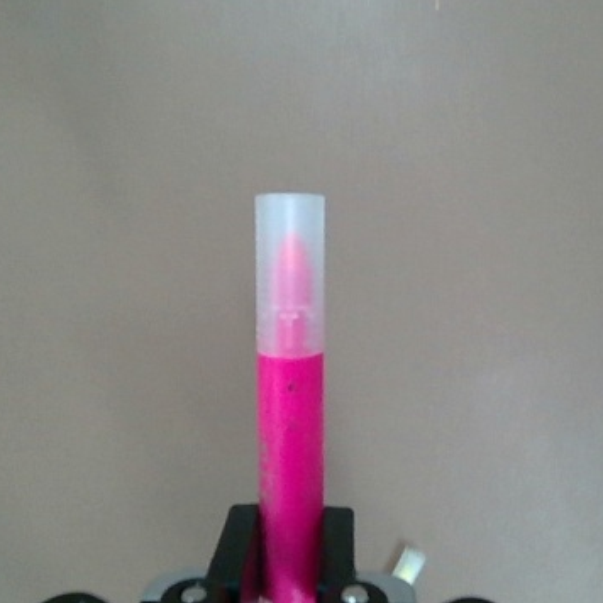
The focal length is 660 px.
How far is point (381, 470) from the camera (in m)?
0.43
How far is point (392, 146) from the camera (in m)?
0.39
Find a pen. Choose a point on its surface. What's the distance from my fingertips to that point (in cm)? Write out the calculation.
Where the fingertips would meet: pixel (294, 549), depth ≈ 16.4 cm
Pen: pixel (290, 219), depth ≈ 14.2 cm
Forward = object depth - fingertip depth = 14.2 - 16.4 = -2.2 cm
Right of the fingertips ≈ 0.1 cm
Down from the fingertips ≈ -8.0 cm
Total distance = sqrt(forward^2 + right^2 + down^2) = sqrt((-2.2)^2 + 0.1^2 + (-8.0)^2) = 8.3 cm
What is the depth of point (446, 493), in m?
0.43
